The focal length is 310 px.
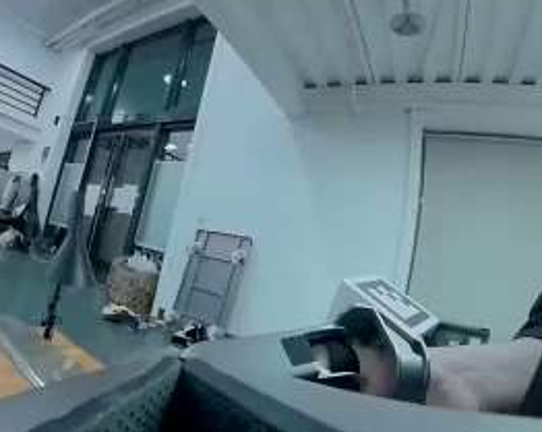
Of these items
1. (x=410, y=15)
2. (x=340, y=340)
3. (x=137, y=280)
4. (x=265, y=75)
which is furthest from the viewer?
(x=137, y=280)

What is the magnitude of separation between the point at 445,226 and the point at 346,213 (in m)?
0.792

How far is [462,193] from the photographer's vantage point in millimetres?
2495

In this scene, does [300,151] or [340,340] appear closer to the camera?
[340,340]

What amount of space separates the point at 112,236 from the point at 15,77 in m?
3.699

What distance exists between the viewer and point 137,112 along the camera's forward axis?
4.172 metres

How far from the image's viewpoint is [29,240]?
3.701 metres

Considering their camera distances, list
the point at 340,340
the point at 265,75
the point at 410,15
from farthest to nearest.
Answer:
1. the point at 265,75
2. the point at 410,15
3. the point at 340,340

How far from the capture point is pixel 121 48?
4581 mm

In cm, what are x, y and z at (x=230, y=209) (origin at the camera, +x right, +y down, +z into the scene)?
(-38.5, -6.0, 303.8)

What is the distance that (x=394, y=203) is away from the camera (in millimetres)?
2560

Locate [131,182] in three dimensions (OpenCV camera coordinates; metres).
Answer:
(-1.869, -0.456, 3.914)

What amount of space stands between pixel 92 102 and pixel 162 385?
5.783 meters

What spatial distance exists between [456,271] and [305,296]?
47.12 inches

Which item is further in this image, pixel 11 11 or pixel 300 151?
pixel 11 11

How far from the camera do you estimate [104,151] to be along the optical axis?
419.7 centimetres

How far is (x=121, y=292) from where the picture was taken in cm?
297.5

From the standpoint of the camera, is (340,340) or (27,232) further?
(27,232)

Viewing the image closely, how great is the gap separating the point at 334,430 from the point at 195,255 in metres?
3.067

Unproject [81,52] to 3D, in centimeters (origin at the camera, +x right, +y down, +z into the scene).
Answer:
(-331.5, -308.7, 459.2)

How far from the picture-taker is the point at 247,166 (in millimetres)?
3075

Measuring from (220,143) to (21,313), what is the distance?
8.161 ft

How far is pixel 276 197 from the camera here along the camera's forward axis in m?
2.905
